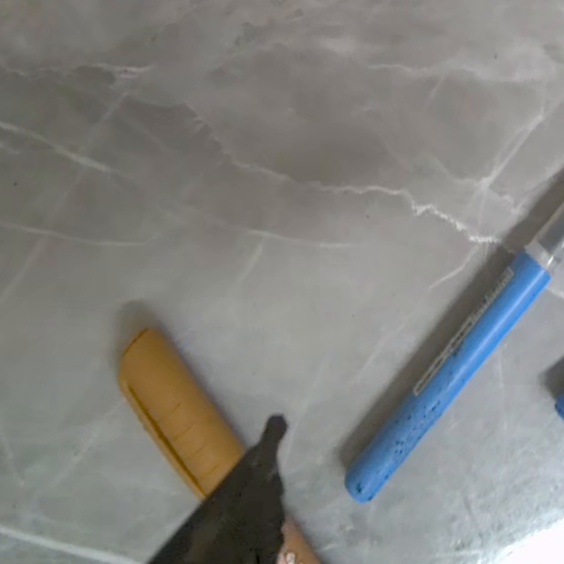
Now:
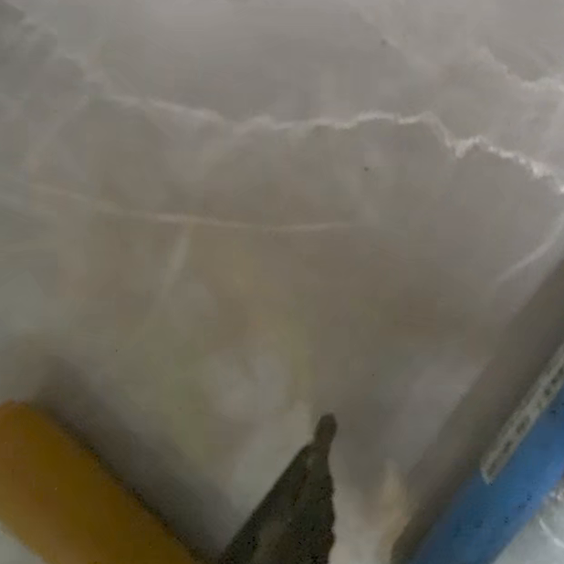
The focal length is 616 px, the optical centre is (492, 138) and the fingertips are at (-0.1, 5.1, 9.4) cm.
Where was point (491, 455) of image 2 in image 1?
[419, 380]
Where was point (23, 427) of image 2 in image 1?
[157, 343]
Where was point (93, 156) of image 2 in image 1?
[219, 193]
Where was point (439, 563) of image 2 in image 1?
[385, 443]
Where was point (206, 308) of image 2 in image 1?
[267, 286]
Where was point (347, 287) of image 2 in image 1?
[348, 281]
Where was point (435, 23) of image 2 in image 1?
[413, 143]
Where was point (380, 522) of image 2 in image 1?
[349, 425]
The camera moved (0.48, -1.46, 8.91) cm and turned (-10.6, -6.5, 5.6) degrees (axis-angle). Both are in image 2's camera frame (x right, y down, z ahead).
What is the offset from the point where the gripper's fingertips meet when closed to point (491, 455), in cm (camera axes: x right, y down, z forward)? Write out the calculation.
In image 1: (419, 380)
Lens distortion: small
With the camera's turn undone = (419, 380) rotated by (10.6, 6.5, -5.6) degrees = (508, 257)
Parallax in y = 257 - 455 = -198 px
Pixels from centre = 257 - 138 = 119 px
Depth = (focal length * move down - pixels from centre * move ahead) / parallax = (616 * (-1.46) - 119 * 8.91) / (-198) = (-899.36 - 1060.29) / (-198) = -1959.65 / (-198) = 9.9 cm
Right of the camera ~ 0.0 cm
Down from the camera ~ 4.8 cm
From the fingertips = (right, down, depth) - fingertips = (0.0, 4.8, 9.9) - (-0.1, 5.1, 9.4) = (0.1, -0.3, 0.5) cm
Between the fingers? maybe
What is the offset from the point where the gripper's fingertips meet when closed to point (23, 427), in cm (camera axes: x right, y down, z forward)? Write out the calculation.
In image 1: (157, 343)
Lens distortion: small
With the camera's turn undone = (157, 343) rotated by (10.6, 6.5, -5.6) degrees = (269, 241)
Parallax in x = 269 - 23 = 246 px
Pixels from centre = 269 - 492 = -223 px
Depth = (focal length * move right - pixels from centre * move ahead) / parallax = (616 * 0.48 - (-223) * 8.91) / 246 = (295.68 - (-1986.93)) / 246 = 2282.61 / 246 = 9.3 cm
Right of the camera ~ -7.1 cm
Down from the camera ~ 4.1 cm
From the fingertips = (right, down, depth) - fingertips = (-7.1, 4.1, 9.3) - (-0.1, 5.1, 9.4) = (-7.0, -1.0, -0.1) cm
Between the fingers? no
